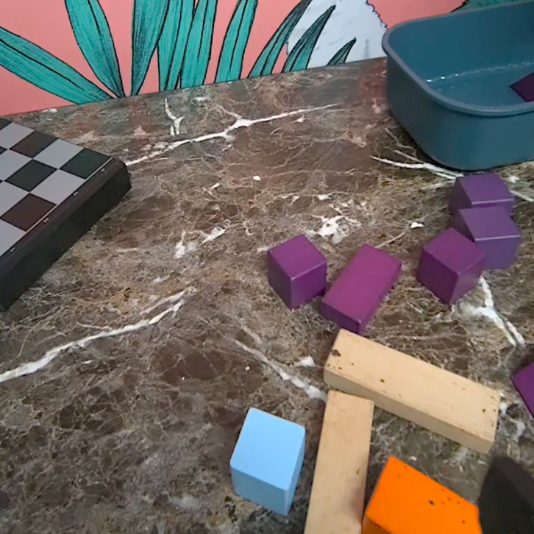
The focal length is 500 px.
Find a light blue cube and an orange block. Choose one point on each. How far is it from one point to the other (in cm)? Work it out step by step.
Light blue cube: at (270, 450), depth: about 23.4 cm
Orange block: at (421, 527), depth: about 20.7 cm
Offset across the image: about 6.4 cm
Depth offset = 23.4 - 20.7 = 2.7 cm
Total distance = sqrt(offset across the image^2 + depth offset^2) = sqrt(6.4^2 + 2.7^2) = 6.9 cm
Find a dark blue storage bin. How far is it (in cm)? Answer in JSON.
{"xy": [461, 55], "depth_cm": 50.6}
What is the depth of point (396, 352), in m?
0.285
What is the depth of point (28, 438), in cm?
27.9
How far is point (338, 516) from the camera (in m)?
0.226
